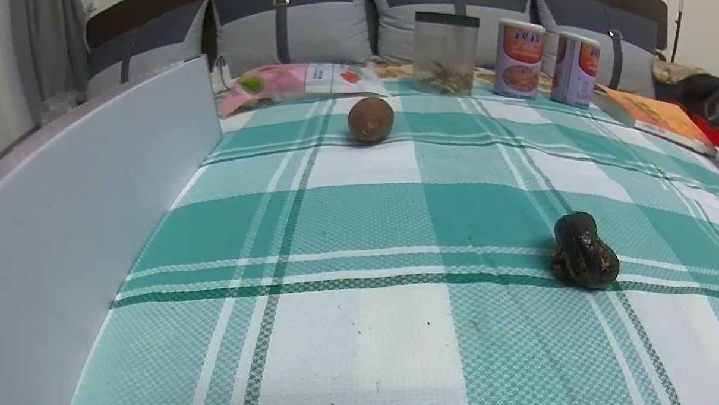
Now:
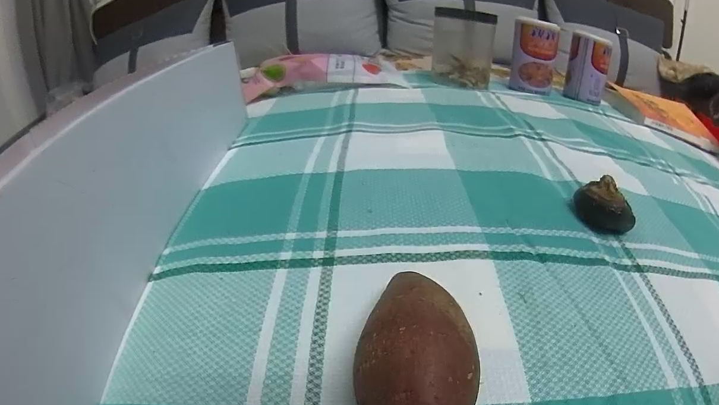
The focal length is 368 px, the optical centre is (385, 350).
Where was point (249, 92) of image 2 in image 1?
[226, 105]
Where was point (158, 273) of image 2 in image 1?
[118, 300]
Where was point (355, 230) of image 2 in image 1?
[307, 254]
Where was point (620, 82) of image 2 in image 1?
[614, 85]
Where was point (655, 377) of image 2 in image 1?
out of view
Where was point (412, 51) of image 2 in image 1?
[402, 57]
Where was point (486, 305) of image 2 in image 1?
[433, 336]
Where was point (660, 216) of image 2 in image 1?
[645, 226]
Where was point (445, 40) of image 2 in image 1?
[426, 45]
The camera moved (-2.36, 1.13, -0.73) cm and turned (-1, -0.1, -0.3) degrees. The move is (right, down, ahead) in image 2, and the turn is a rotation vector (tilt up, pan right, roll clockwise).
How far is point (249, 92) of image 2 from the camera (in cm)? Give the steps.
In image 1: (226, 105)
Lens distortion: too large to triangulate
Estimated depth ≈ 36.1 cm
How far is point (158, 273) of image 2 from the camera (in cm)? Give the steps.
In image 1: (118, 300)
Lens distortion: too large to triangulate
Estimated depth ≈ 17.5 cm
